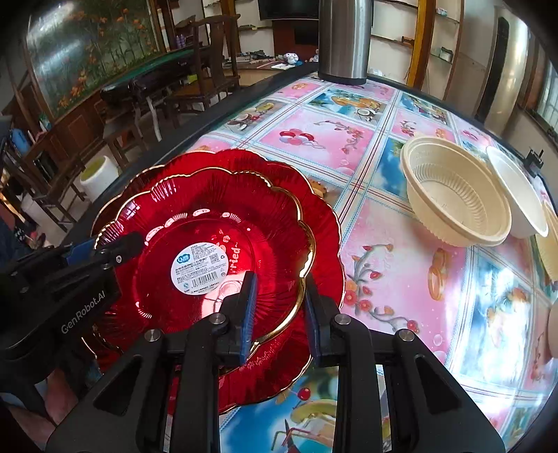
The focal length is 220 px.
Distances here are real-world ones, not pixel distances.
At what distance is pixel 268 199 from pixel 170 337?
0.114 meters

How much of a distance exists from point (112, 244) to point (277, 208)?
118mm

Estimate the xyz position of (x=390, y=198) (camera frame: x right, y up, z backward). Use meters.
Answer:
(0.117, 0.031, -0.200)

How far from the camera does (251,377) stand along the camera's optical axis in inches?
3.53

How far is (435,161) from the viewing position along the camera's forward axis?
0.197 meters

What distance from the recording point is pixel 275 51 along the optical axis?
1.935 m

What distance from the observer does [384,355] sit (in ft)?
0.200

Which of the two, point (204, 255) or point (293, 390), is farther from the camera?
point (204, 255)

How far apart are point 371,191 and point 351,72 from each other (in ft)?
1.218

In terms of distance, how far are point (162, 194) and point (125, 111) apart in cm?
196.8

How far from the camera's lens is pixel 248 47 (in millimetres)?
2026

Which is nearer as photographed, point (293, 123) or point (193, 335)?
point (193, 335)

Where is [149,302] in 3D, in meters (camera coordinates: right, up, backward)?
(-0.096, -0.056, -0.134)

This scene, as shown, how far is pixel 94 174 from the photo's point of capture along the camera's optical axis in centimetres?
92.6

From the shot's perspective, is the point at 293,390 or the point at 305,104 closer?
the point at 293,390

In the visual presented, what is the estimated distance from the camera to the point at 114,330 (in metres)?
0.102

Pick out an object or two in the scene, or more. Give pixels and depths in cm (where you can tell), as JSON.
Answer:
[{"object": "steel thermos", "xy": [344, 38]}, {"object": "white label", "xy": [198, 269], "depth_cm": 14.7}, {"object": "white bowl", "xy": [516, 195]}, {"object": "cream ribbed bowl", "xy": [453, 192], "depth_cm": 19.8}, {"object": "table", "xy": [401, 279], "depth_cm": 15.2}]

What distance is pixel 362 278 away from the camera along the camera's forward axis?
0.513ft
